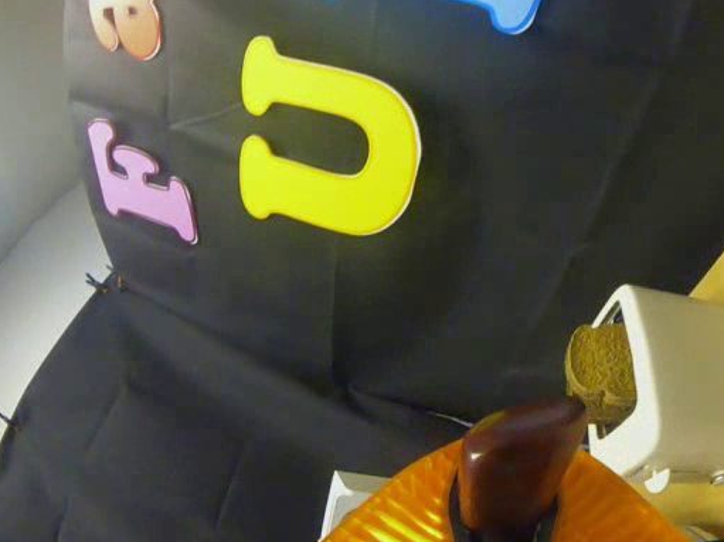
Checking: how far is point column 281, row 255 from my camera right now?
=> roughly 31.4 inches
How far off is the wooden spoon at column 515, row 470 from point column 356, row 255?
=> roughly 25.9 inches
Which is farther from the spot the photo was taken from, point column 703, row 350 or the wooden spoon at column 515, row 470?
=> point column 703, row 350
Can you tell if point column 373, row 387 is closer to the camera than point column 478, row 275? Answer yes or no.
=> no
